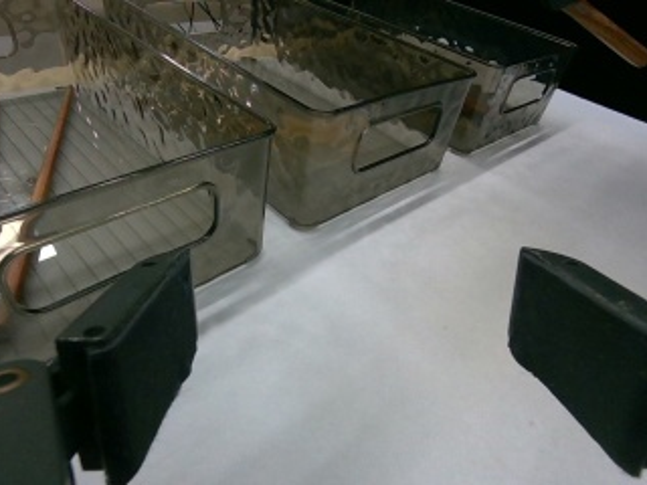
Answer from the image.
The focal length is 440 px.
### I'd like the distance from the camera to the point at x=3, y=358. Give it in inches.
~6.2 inches

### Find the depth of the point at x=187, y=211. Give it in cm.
~25.7 centimetres

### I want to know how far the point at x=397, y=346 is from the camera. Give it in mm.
~210 millimetres

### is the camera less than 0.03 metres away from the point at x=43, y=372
no

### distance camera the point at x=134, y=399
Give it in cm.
~6.7 centimetres

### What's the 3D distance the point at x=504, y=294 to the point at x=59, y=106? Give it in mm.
~348 millimetres

